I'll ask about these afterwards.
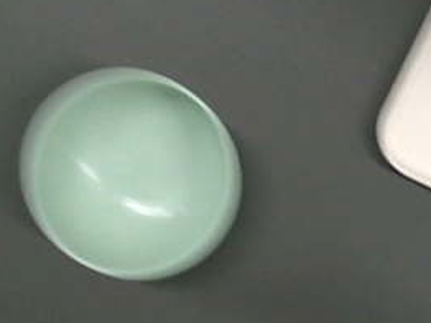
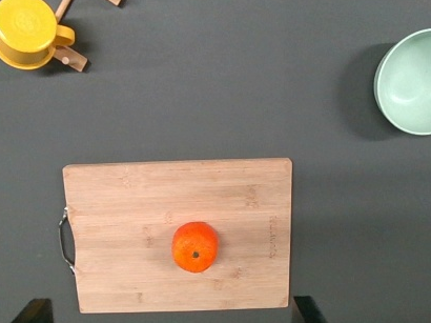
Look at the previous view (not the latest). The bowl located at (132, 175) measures 5.7 inches across.
